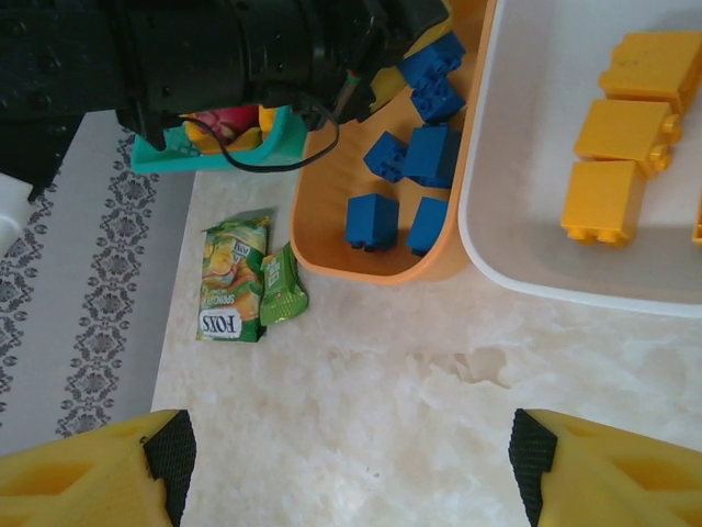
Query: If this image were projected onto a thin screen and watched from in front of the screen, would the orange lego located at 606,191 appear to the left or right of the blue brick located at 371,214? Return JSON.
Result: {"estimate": "right"}
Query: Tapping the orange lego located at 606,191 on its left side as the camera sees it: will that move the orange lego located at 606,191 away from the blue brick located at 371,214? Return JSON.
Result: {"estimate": "yes"}
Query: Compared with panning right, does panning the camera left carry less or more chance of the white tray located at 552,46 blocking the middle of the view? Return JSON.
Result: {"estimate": "less"}
